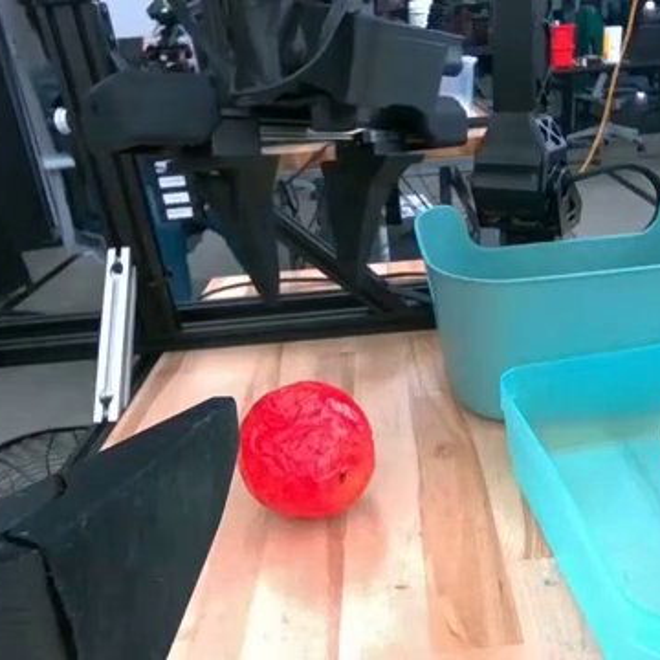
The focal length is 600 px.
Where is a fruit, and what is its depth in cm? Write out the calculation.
Location: (307, 450)
Endpoints: (307, 382), (307, 517)
Size in the image = 517 − 382 = 135 px
True size ≈ 7.6 cm
Distance from the camera = focal length × true size ÷ size in the image = 600 × 7.6 ÷ 135 = 33.8 cm
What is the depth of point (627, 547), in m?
0.322
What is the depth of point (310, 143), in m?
0.295
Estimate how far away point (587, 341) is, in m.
0.381
